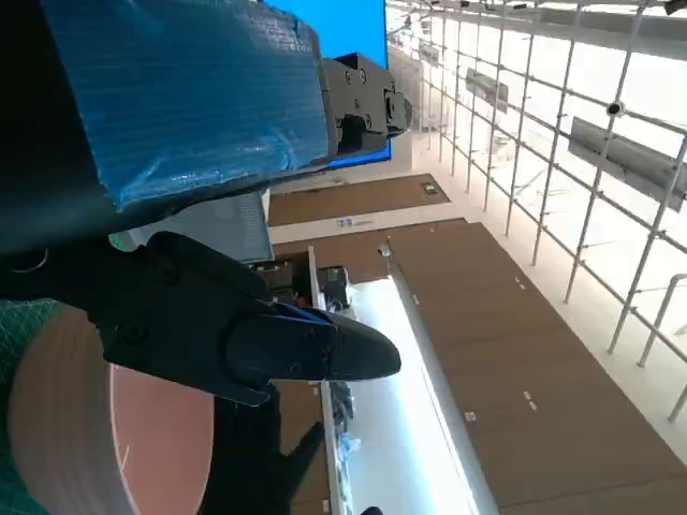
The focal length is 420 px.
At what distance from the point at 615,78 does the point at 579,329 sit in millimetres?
1729

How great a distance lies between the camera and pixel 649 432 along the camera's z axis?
2.173 metres

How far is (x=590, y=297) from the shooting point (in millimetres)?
3138

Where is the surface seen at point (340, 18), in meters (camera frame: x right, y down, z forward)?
(-0.004, -0.684, 1.184)

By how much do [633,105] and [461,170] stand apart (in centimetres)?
222.5

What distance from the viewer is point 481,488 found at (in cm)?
202.1

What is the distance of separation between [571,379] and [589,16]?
7.998ft

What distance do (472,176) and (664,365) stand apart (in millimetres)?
2635

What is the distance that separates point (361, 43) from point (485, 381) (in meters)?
1.975

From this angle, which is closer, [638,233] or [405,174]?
[638,233]

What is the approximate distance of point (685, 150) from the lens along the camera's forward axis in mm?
2392

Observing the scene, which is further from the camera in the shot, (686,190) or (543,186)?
(543,186)

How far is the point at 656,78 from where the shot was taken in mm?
2557

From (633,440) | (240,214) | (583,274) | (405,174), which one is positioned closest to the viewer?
(240,214)

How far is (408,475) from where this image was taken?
7.496 feet

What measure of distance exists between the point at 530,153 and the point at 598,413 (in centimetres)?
236.0

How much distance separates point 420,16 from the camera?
16.131ft

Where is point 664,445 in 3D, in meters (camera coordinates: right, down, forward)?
(1.641, 0.944, 2.120)

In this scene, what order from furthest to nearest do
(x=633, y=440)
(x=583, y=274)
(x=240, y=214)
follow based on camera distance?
(x=583, y=274) > (x=633, y=440) > (x=240, y=214)

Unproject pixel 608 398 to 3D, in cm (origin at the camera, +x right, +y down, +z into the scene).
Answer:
(149.3, 77.8, 234.1)

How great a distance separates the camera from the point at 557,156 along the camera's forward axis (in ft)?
11.236

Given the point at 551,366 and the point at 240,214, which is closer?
the point at 240,214

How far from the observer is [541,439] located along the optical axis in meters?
2.149
